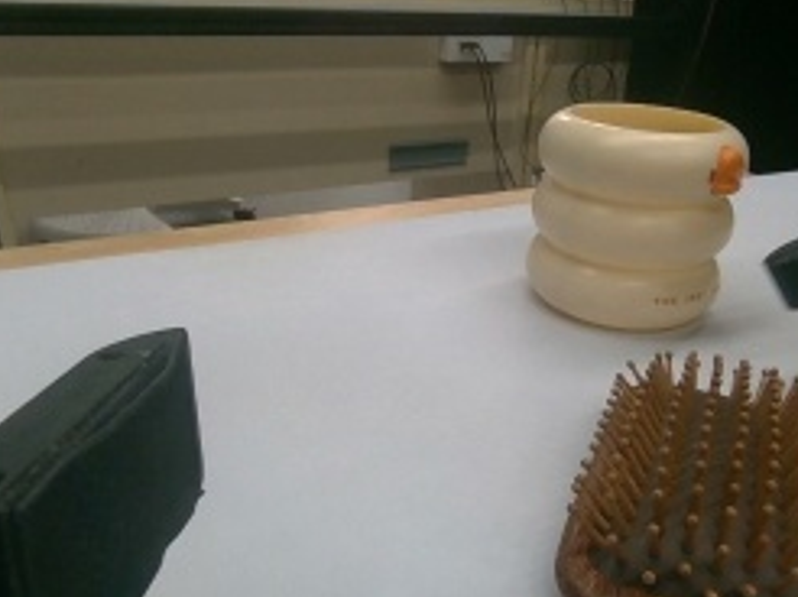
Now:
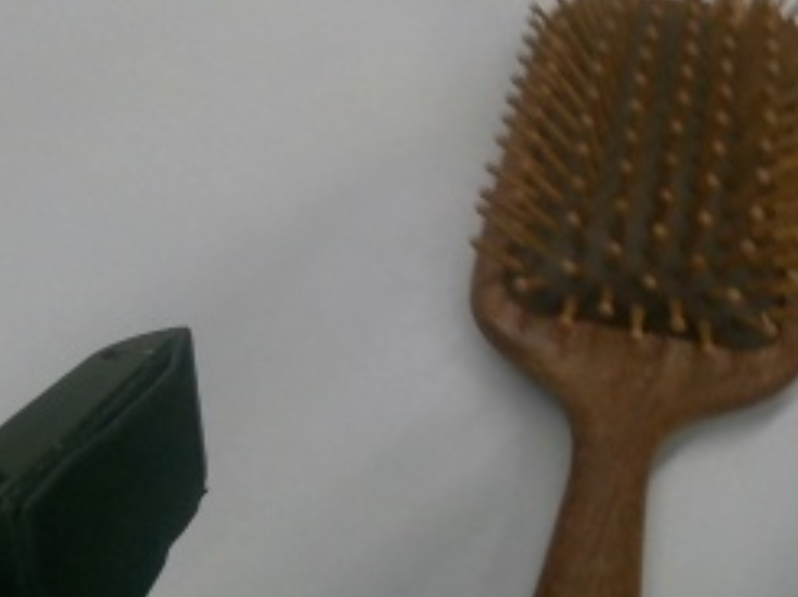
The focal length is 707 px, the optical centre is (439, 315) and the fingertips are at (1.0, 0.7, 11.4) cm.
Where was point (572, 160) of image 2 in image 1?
[653, 476]
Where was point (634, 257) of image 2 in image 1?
[705, 547]
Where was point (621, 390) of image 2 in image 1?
out of view
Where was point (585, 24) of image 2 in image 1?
[659, 391]
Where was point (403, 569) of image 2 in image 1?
out of view
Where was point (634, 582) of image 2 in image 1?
out of view
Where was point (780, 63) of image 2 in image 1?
out of view
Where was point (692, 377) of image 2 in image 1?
out of view
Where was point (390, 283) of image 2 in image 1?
[476, 558]
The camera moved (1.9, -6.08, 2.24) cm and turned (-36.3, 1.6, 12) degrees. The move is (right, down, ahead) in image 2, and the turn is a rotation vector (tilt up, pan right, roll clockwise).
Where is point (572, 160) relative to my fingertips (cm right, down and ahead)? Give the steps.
Same point in image 1: (653, 476)
Lens distortion: small
Without the rotation = (653, 476) rotated by (36.3, -1.6, -12) degrees = (628, -40)
Shift in y = -40 - 160 = -200 px
Pixels from centre = -40 - 315 = -355 px
Depth = (focal length * move down - pixels from centre * move ahead) / shift = (707 * (-6.08) - (-355) * 2.24) / (-200) = (-4298.56 - (-795.2)) / (-200) = -3503.36 / (-200) = 17.5 cm
Right of the camera = (x - centre x) * depth / focal length = (572 - 439) * 17.5 / 707 = 3.3 cm
Down from the camera = (y - centre y) * depth / focal length = (160 - 315) * 17.5 / 707 = -3.8 cm
Offset = (right, down, depth) - fingertips = (3.3, -3.8, 17.5) - (1.0, 0.7, 11.4) = (2.3, -4.5, 6.1) cm
Between the fingers? no
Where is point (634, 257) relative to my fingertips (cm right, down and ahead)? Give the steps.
Same point in image 1: (705, 547)
Lens distortion: small
Without the rotation = (705, 547) rotated by (36.3, -1.6, -12) degrees = (682, 26)
Shift in y = 26 - 257 = -231 px
Pixels from centre = 26 - 315 = -289 px
Depth = (focal length * move down - pixels from centre * move ahead) / shift = (707 * (-6.08) - (-289) * 2.24) / (-231) = (-4298.56 - (-647.36)) / (-231) = -3651.2 / (-231) = 15.8 cm
Right of the camera = (x - centre x) * depth / focal length = (634 - 439) * 15.8 / 707 = 4.4 cm
Down from the camera = (y - centre y) * depth / focal length = (257 - 315) * 15.8 / 707 = -1.3 cm
Offset = (right, down, depth) - fingertips = (4.4, -1.3, 15.8) - (1.0, 0.7, 11.4) = (3.4, -2.0, 4.4) cm
Between the fingers? no
